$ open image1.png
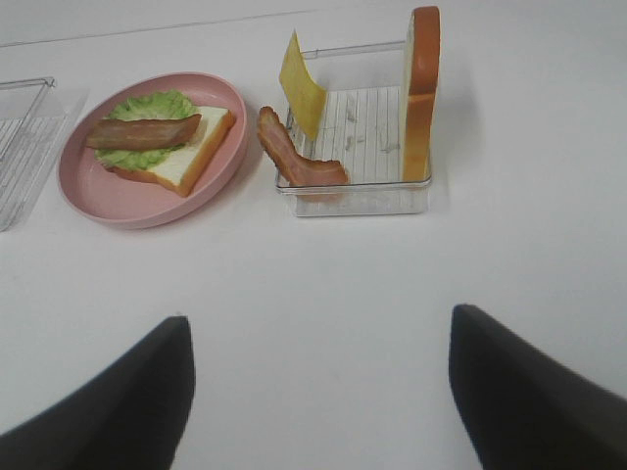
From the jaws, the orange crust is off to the left as seen in the photo.
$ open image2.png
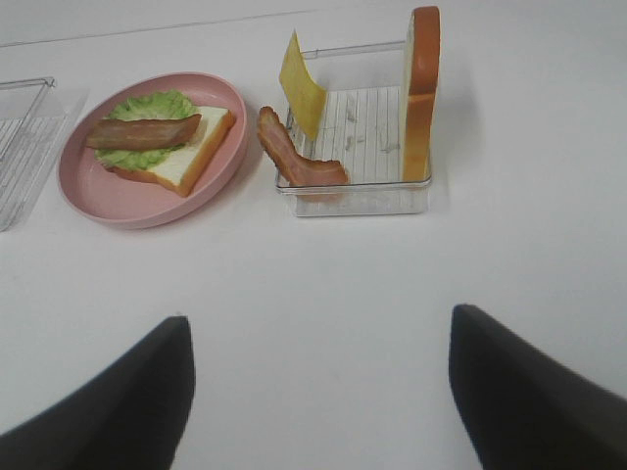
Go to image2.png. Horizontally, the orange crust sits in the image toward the left.
